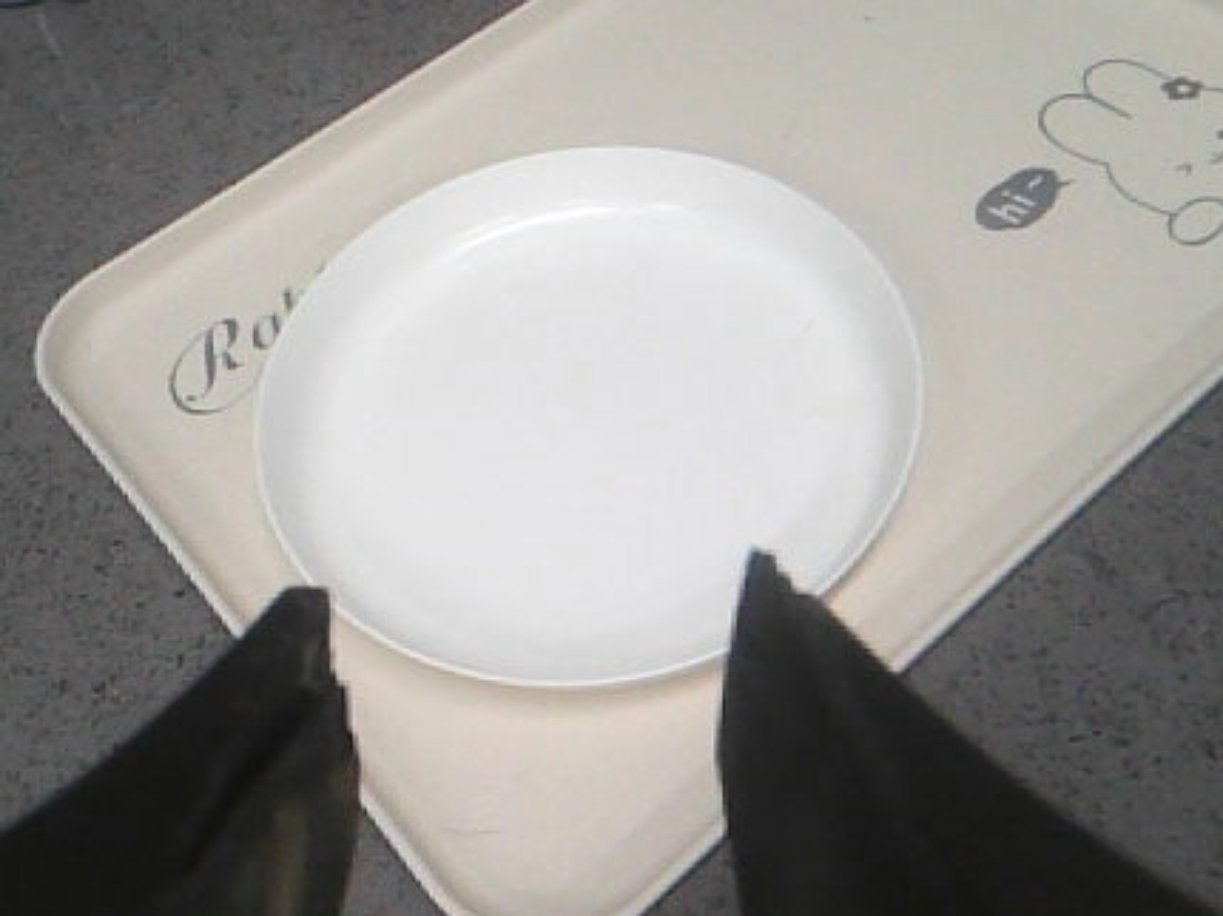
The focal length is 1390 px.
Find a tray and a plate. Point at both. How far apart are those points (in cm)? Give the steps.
Tray: pixel (1104, 157), depth ~ 43.4 cm
Plate: pixel (593, 374), depth ~ 40.6 cm
Gap across the image ~ 17.3 cm
Depth gap = 43.4 - 40.6 = 2.8 cm
Distance = sqrt(gap across the image**2 + depth gap**2) = sqrt(17.3**2 + 2.8**2) = 17.5 cm
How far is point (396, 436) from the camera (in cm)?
40.2
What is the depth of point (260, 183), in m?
0.468
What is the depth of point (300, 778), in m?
0.099
